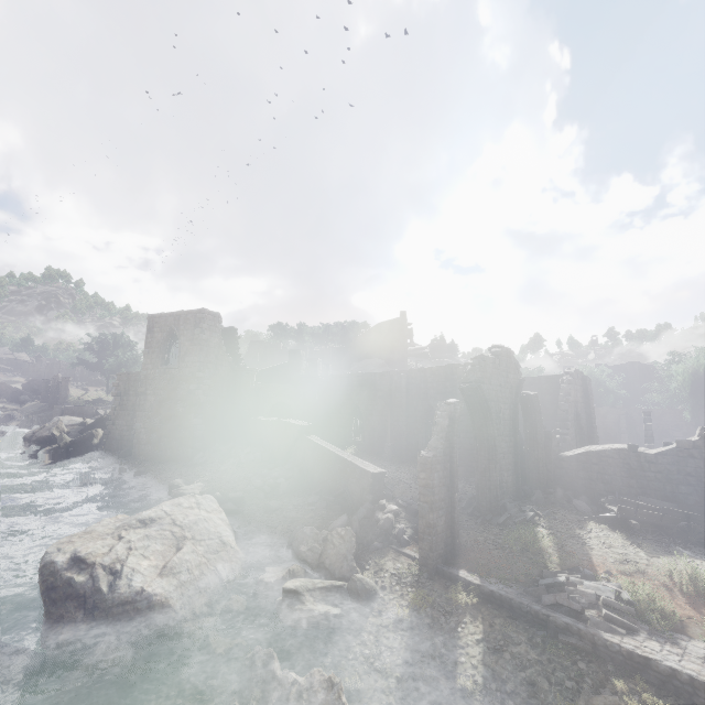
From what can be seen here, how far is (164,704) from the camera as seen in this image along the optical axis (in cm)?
867

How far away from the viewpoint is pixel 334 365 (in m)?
68.2

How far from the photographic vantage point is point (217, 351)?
27891 mm

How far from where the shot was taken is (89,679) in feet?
28.3

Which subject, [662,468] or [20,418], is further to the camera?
[20,418]

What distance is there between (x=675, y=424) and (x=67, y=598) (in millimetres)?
50754

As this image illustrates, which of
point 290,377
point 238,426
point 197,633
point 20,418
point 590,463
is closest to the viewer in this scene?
point 197,633

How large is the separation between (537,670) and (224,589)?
9.68m

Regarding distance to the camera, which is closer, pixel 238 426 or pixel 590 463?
pixel 590 463

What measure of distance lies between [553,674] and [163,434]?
26132 mm

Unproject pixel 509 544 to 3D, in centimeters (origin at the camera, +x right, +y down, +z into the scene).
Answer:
(567, 694, 1273)

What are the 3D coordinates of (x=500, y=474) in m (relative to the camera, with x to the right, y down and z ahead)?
(6.68, 5.49, 15.89)

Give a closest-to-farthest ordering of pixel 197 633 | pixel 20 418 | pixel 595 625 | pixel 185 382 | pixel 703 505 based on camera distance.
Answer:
1. pixel 595 625
2. pixel 197 633
3. pixel 703 505
4. pixel 185 382
5. pixel 20 418

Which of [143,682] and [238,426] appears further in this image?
[238,426]

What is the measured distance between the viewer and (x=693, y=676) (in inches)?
278

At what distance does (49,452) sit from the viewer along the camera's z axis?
28266mm

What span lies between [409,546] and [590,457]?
38.0 feet

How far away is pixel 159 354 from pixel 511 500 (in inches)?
1032

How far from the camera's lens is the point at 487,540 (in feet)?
43.8

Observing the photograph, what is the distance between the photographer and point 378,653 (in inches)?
364

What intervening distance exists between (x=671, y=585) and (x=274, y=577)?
12167mm

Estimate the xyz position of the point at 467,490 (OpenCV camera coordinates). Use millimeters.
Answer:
(6266, 7525, 19188)

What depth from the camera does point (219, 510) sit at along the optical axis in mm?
15258
